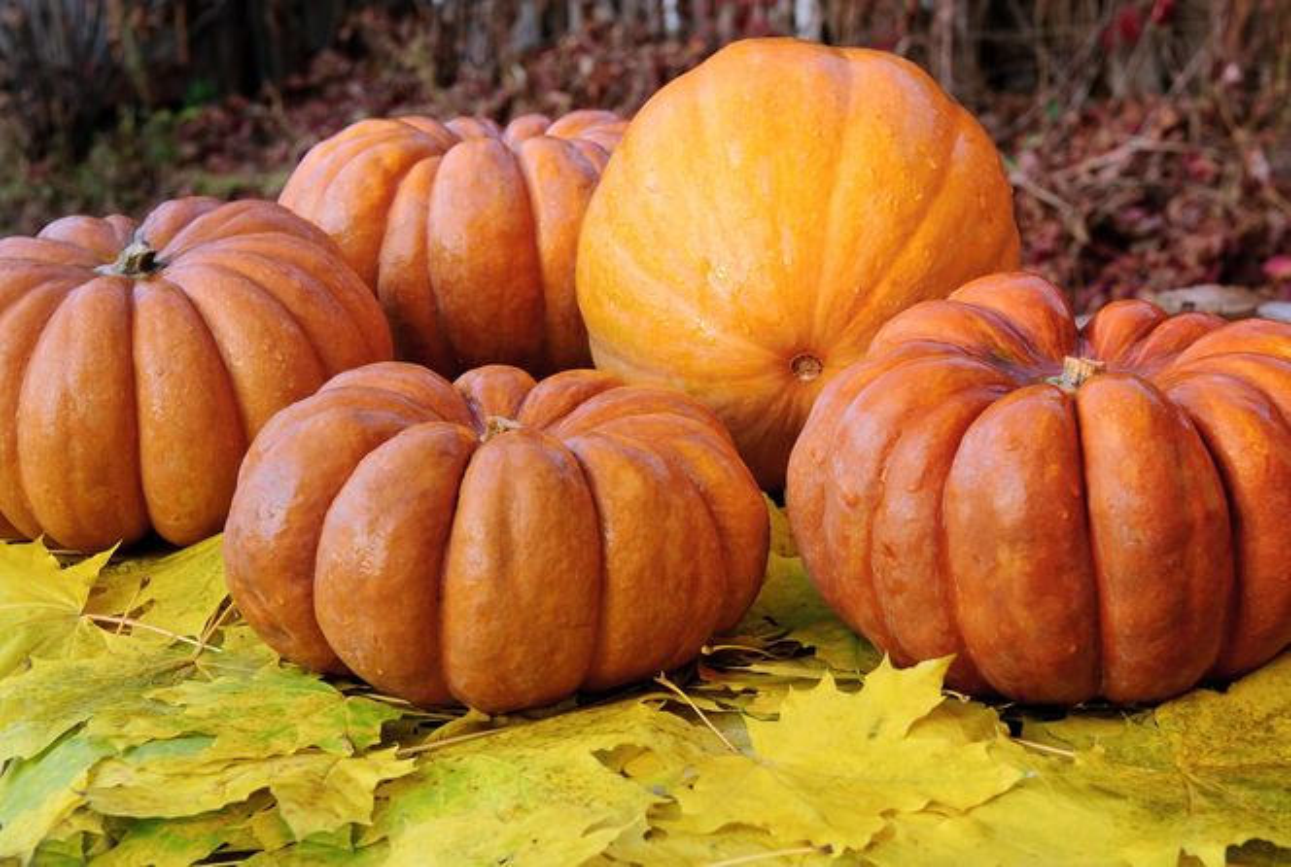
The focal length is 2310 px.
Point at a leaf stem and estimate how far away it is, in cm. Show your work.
Location: (148, 628)
Endpoints: (84, 613), (222, 650)
Span in pixels = sqrt((222 - 84)^2 + (650 - 613)^2) = 143 px
True span: about 7.8 cm
Depth = focal length * true span / span in pixels = 2310 * 7.8 / 143 = 126.0 cm
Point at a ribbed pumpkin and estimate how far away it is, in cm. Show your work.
Location: (492, 533)
Endpoints: (228, 533), (765, 533)
Span in pixels = 765 - 228 = 537 px
True span: about 26.5 cm
Depth = focal length * true span / span in pixels = 2310 * 26.5 / 537 = 114.0 cm
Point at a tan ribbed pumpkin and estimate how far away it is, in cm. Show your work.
Location: (463, 228)
Endpoints: (308, 158), (572, 282)
Span in pixels = sqrt((572 - 308)^2 + (282 - 158)^2) = 292 px
True span: about 19.7 cm
Depth = focal length * true span / span in pixels = 2310 * 19.7 / 292 = 155.8 cm
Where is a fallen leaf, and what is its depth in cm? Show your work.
Location: (844, 764)
Endpoints: (662, 823), (988, 741)
Span in pixels = sqrt((988 - 662)^2 + (823 - 741)^2) = 336 px
True span: about 14.9 cm
Depth = focal length * true span / span in pixels = 2310 * 14.9 / 336 = 102.4 cm
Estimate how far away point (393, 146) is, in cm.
158.6
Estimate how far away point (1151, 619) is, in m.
1.085
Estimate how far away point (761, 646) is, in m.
1.217
